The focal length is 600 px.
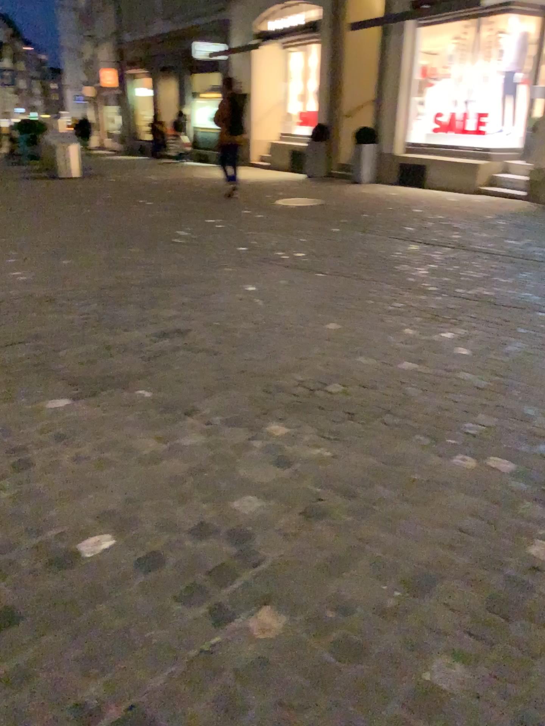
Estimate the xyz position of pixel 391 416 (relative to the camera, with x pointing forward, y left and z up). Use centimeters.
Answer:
(262, -52, -27)

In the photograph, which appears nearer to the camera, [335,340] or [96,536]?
[96,536]

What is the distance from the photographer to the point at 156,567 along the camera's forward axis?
1769 mm

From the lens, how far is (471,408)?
2.70 metres

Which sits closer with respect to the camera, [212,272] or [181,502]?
[181,502]

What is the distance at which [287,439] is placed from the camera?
8.02ft

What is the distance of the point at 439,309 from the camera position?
4039mm

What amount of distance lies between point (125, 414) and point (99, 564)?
0.96m

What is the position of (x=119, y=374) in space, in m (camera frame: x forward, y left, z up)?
(3.05, 0.77, -0.10)

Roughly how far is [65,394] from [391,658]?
1960 millimetres

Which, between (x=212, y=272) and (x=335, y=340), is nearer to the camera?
(x=335, y=340)

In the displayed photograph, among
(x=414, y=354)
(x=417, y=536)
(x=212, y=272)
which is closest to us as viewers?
(x=417, y=536)

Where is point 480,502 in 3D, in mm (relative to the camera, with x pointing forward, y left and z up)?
(2055, -711, -502)

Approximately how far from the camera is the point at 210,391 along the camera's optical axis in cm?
286

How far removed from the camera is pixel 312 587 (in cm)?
169

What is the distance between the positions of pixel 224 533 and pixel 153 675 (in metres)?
0.53

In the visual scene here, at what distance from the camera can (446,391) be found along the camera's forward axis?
2.85 metres

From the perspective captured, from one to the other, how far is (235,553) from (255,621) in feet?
0.88

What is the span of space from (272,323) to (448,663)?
99.0 inches

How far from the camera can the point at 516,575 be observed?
173 cm

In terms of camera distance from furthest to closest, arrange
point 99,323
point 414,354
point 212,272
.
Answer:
point 212,272, point 99,323, point 414,354

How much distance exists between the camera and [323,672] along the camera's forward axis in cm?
144

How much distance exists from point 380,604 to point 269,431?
3.27ft
